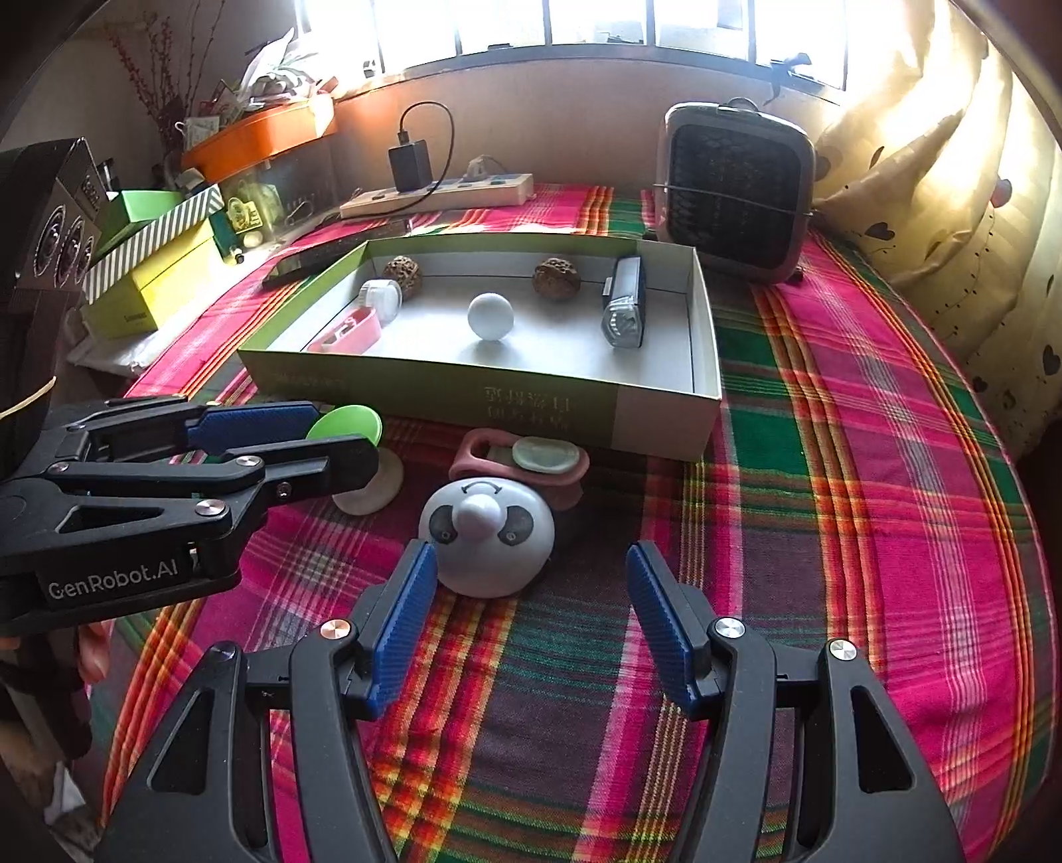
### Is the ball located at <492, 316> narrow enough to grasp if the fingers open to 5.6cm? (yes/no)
yes

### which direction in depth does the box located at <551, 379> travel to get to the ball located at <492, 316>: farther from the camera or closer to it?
farther

